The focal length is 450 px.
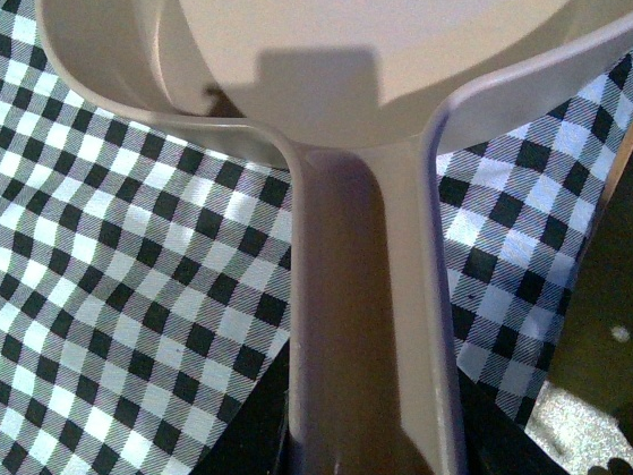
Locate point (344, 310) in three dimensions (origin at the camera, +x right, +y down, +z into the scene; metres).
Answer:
(0.006, 0.015, 0.092)

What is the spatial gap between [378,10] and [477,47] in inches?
1.62

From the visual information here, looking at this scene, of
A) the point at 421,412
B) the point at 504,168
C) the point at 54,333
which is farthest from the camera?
the point at 54,333

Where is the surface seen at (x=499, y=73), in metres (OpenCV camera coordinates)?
(0.035, -0.031, 0.086)

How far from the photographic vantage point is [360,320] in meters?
0.093

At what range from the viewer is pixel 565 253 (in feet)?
0.503

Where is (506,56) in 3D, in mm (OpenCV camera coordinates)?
(67, -63, 159)

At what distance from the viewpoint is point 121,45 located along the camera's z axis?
0.611ft

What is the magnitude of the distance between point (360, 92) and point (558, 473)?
0.142 meters

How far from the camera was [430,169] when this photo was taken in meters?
0.086

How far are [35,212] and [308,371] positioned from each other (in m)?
0.181

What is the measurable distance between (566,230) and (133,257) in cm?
16.5

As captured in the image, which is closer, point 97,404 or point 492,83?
point 492,83

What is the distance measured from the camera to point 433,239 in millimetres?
81

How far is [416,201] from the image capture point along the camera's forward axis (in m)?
0.090

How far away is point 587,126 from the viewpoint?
157 millimetres

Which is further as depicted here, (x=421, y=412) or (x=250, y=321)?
(x=250, y=321)

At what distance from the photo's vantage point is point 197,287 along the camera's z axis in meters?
0.174

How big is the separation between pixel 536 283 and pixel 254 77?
0.132 m

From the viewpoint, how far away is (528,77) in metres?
0.088

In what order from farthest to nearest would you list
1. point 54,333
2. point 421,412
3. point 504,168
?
point 54,333 > point 504,168 > point 421,412

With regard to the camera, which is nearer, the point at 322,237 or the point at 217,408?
the point at 322,237

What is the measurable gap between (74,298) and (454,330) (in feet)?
0.505
